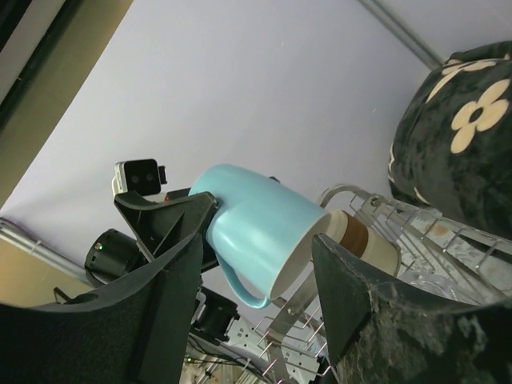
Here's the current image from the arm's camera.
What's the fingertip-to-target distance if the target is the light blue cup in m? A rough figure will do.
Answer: 0.07
